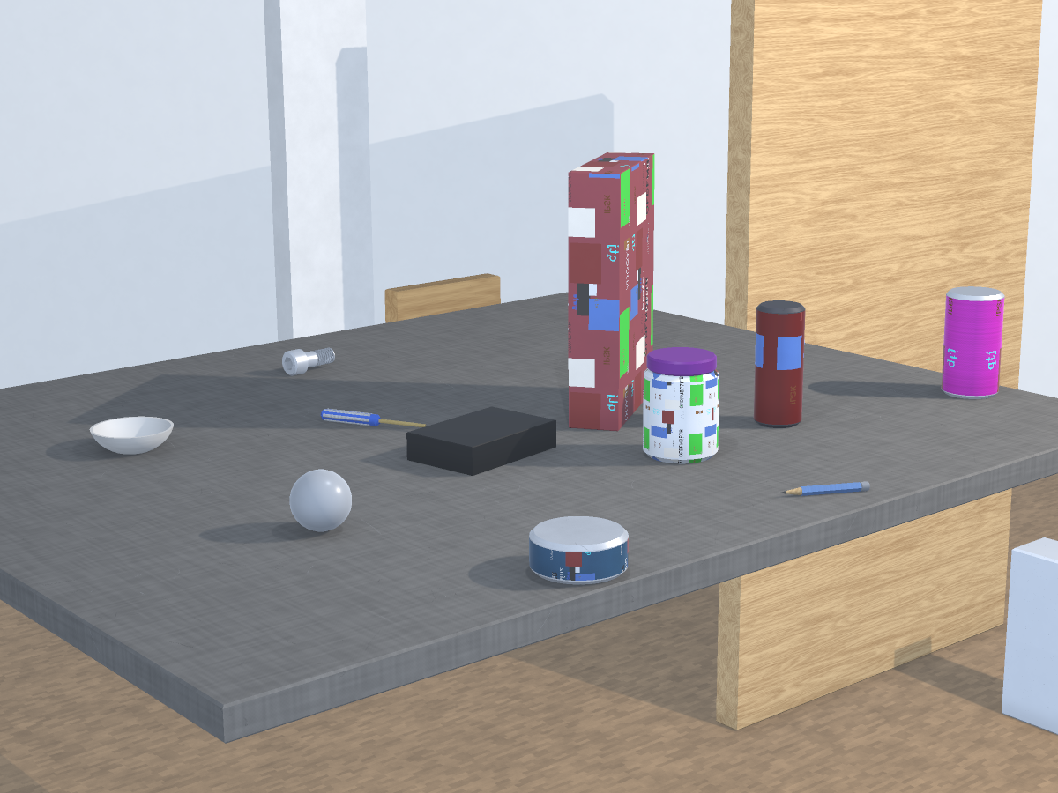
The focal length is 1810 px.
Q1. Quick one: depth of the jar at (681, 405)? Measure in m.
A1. Approximately 1.8 m

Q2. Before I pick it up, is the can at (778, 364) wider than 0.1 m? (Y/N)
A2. N

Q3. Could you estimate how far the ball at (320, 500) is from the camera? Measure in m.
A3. Approximately 1.6 m

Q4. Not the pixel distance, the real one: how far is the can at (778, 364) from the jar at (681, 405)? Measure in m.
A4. Approximately 0.2 m

